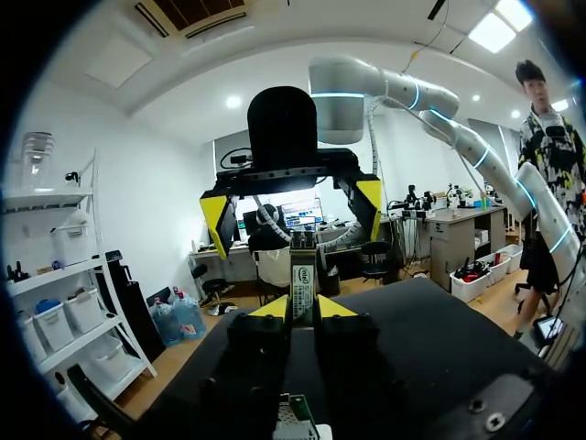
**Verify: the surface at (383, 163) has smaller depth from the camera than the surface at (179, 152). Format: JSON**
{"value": false}

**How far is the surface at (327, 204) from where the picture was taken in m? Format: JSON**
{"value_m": 2.85}

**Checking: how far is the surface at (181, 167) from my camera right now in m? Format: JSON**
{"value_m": 2.46}

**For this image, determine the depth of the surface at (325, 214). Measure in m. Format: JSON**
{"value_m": 2.86}

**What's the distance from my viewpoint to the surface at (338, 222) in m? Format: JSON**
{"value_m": 2.64}

